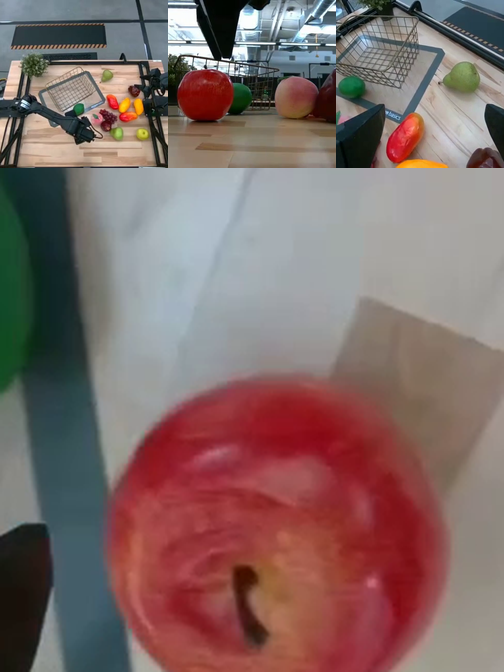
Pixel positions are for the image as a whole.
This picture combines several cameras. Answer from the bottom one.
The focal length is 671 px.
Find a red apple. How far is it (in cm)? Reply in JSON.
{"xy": [275, 544], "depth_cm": 13.6}
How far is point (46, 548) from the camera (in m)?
0.107
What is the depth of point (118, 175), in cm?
19.4
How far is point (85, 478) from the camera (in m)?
0.216
